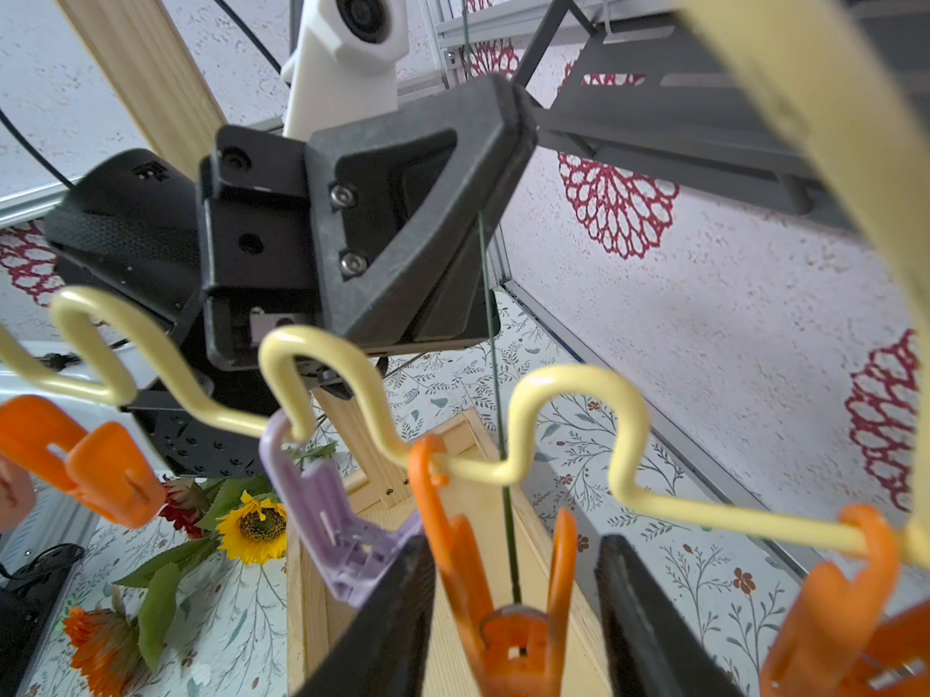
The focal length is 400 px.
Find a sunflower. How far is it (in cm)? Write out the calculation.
Pixel: (251, 528)
Opposite edges: (251, 564), (252, 497)
Span in the image = √((252 − 251)² + (564 − 497)²) = 67 px
Physical span ≈ 7.9 cm
Distance = focal length × physical span ÷ span in the image = 400 × 7.9 ÷ 67 = 47.2 cm
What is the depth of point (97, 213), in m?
0.153
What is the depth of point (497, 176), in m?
0.102
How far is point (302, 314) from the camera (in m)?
0.136
